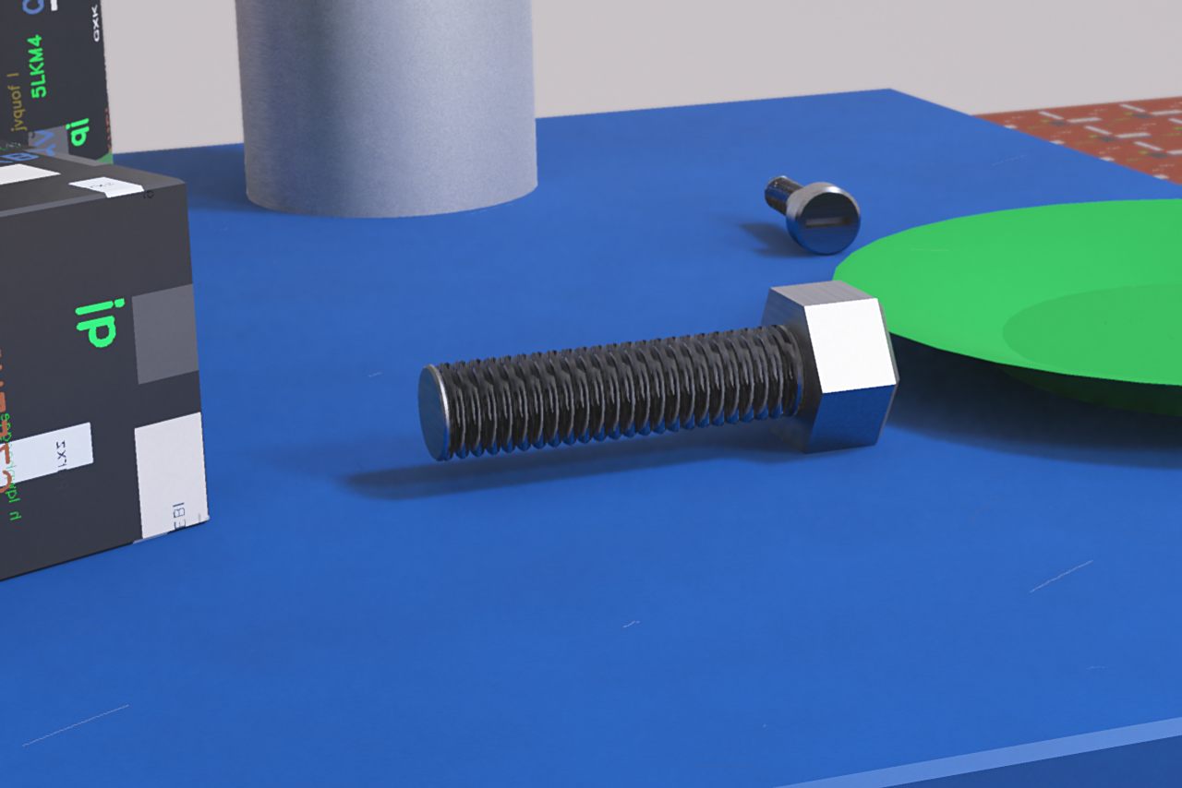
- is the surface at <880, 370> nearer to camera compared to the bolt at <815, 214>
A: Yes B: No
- A
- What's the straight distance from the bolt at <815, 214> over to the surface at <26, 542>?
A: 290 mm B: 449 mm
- A
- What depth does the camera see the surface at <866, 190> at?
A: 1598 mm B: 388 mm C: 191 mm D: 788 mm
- D
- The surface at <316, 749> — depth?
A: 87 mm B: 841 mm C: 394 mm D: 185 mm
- C
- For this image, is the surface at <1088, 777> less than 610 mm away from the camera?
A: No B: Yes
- B
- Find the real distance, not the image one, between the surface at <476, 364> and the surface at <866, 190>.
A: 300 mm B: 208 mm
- A
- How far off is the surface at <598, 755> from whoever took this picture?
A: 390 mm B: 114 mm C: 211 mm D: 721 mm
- A
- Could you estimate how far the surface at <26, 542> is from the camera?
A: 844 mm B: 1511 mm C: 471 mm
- C
